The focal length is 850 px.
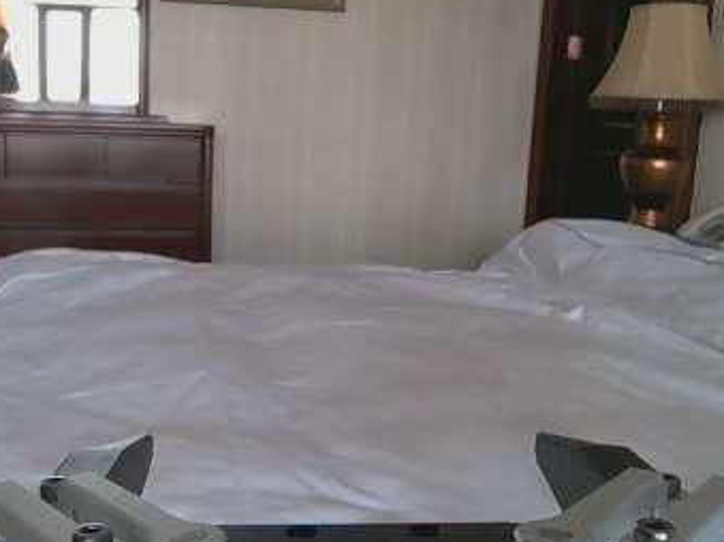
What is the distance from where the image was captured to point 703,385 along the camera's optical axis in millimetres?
1075

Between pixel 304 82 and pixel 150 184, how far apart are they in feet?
3.054

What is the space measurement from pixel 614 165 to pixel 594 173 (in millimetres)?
92

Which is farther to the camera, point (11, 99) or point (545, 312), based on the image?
point (11, 99)

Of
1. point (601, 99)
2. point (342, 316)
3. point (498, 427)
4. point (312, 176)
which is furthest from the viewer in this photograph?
point (312, 176)

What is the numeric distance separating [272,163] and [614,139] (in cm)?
154.7

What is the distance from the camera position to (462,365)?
111.2cm

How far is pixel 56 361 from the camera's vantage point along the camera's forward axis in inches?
40.90

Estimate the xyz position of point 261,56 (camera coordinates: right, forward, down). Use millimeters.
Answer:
(-434, 3609, -925)

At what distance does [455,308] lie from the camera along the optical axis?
4.731 feet

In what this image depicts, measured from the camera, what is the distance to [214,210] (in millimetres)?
3670

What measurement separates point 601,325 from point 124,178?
2.149m

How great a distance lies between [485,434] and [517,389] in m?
0.165

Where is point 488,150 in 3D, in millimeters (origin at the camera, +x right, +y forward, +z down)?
(584, 3984, -562)

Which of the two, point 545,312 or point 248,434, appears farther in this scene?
point 545,312

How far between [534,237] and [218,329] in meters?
0.972

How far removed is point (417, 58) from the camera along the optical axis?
150.03 inches

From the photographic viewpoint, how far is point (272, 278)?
1.567 meters

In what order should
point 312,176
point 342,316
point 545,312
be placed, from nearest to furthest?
point 342,316 → point 545,312 → point 312,176

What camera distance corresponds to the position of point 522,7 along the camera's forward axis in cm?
390.8

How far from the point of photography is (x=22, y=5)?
3.256 metres

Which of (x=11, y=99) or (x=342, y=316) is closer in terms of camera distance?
(x=342, y=316)

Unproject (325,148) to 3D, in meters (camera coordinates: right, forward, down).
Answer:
(-0.164, 3.763, -0.546)
